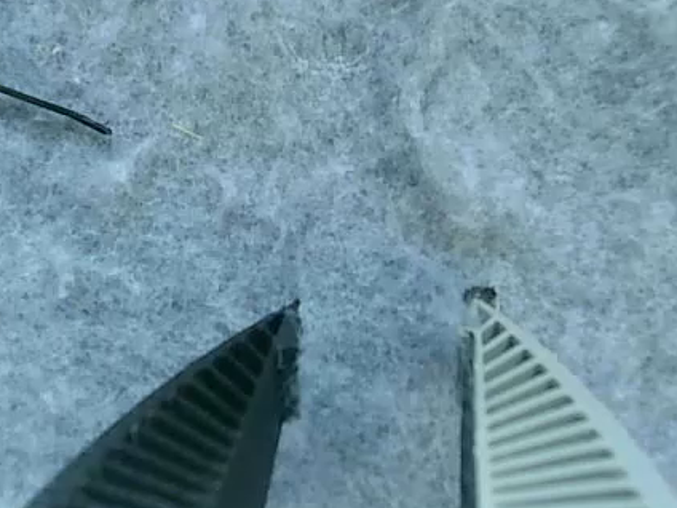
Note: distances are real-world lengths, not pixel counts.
[request] Distance between the spot at column 77, row 301 and the spot at column 305, row 283 please
[reply] 5.0 cm
[request] Looking at this photo, what's the depth of the spot at column 634, row 309?
[reply] 14.9 cm
[request] Looking at this photo, what's the depth of the spot at column 649, row 144?
[reply] 14.9 cm
[request] Quick one: depth of the spot at column 292, row 499?
[reply] 15.3 cm
[request] Guess how far the spot at column 0, row 98 is from the lens.
[reply] 16.2 cm
[request] Find the depth of the spot at column 77, row 301.
[reply] 15.8 cm
[request] If I'm looking through this camera, how far away is the spot at column 305, row 283?
[reply] 15.5 cm
[request] Camera-to-spot at column 43, row 309 range?
[reply] 15.8 cm
